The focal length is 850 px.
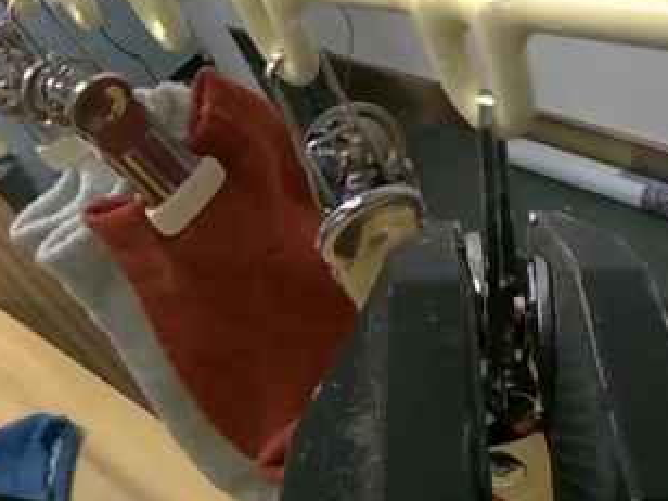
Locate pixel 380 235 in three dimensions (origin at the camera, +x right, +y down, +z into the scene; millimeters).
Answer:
(7, -2, 127)

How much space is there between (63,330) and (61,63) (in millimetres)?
410

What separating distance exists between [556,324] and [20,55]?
0.567ft

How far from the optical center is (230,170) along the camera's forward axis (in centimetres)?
21.1

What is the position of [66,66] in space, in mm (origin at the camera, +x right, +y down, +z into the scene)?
(-61, -43, 197)

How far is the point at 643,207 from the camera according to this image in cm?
117.7

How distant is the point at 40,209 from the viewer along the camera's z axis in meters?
0.255

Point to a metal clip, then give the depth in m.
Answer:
(499,287), 0.092 m

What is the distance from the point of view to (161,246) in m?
0.216

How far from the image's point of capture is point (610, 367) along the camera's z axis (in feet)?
0.226

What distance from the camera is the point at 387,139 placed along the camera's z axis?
133 millimetres

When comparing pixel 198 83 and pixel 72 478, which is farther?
pixel 72 478

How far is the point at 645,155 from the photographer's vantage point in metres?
1.184

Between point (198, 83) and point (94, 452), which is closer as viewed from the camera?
point (198, 83)

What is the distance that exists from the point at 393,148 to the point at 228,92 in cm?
8.8

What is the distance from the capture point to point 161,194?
20.3cm

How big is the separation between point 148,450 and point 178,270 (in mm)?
225
